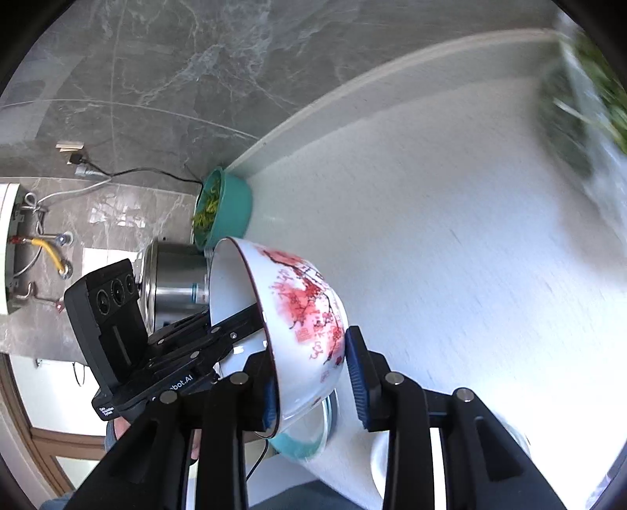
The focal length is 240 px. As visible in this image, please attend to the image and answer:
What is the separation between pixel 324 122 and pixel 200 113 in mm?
209

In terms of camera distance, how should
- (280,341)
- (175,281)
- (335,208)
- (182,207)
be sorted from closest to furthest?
(280,341)
(335,208)
(175,281)
(182,207)

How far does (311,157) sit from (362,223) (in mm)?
179

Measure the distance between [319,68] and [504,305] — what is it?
32.7 cm

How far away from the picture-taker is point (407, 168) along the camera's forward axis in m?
0.248

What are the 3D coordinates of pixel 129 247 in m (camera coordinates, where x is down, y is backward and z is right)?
(-0.062, -0.607, -0.603)

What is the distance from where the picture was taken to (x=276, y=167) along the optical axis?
47.6cm

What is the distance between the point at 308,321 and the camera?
100 mm

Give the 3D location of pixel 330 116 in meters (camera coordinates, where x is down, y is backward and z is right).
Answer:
(-0.224, -0.308, 0.024)

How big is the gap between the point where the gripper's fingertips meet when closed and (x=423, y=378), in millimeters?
153

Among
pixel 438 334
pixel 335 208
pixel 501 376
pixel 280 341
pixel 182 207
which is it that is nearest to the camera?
pixel 280 341

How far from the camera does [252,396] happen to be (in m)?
0.072

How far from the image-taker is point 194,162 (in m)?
0.500

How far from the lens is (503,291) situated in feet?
0.516

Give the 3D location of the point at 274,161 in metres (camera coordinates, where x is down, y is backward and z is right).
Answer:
(-0.227, -0.476, -0.086)

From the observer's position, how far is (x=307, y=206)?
387 mm

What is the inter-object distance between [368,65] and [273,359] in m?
0.316

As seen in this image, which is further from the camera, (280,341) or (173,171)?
(173,171)

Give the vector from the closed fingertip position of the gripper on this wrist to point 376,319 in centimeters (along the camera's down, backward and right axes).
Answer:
(2.2, -12.7, 6.8)

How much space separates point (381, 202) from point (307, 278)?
0.641 feet

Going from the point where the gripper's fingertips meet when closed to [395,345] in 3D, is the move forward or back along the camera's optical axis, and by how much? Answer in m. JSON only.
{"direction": "forward", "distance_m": 0.106}

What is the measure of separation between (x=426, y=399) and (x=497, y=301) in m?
0.150

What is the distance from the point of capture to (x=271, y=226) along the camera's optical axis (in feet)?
1.531

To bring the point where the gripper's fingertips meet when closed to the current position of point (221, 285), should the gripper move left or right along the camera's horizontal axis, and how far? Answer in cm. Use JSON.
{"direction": "left", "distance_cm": 7.2}

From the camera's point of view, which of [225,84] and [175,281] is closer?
[225,84]

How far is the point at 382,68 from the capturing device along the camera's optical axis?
0.683 feet

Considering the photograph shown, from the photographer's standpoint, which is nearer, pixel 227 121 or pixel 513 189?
pixel 513 189
